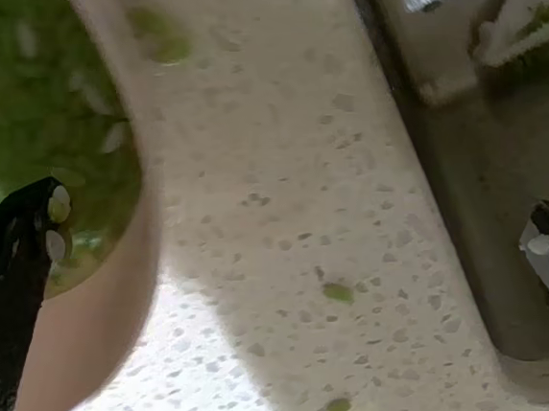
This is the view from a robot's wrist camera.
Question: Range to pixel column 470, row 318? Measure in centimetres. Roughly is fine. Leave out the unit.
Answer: 16

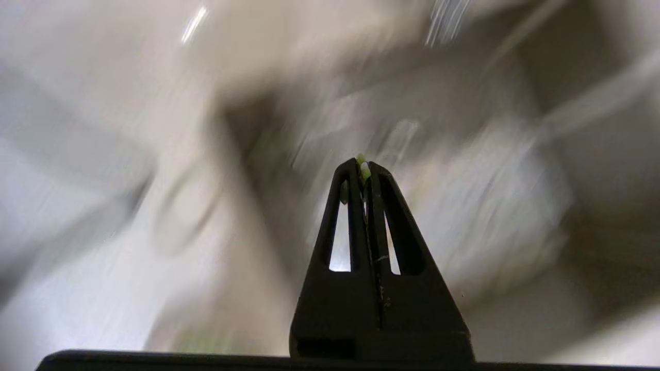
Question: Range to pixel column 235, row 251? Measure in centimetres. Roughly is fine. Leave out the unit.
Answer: 34

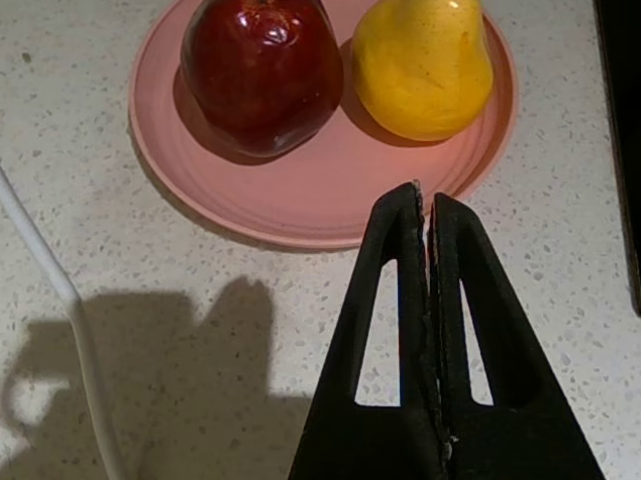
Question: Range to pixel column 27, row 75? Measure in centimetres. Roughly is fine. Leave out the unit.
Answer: 37

